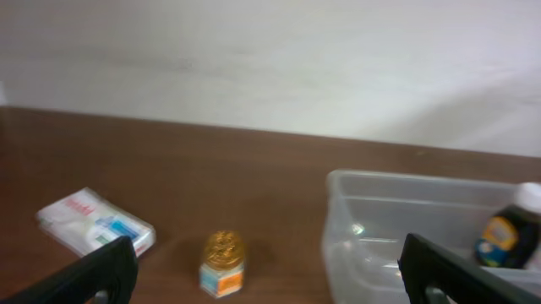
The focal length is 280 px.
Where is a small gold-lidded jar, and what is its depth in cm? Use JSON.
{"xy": [222, 267], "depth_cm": 24.3}
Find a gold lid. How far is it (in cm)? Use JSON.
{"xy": [224, 247], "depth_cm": 25.3}
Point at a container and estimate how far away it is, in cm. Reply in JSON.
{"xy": [385, 206], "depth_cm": 33.2}
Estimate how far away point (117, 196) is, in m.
0.379
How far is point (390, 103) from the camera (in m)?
0.615
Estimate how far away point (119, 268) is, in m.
0.085
